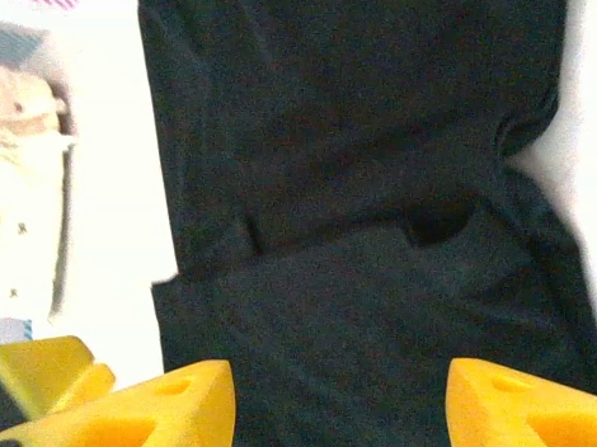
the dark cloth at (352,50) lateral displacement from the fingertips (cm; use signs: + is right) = +0.7
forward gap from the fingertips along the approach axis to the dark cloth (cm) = 15.5
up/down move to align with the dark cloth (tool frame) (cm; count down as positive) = -3.5
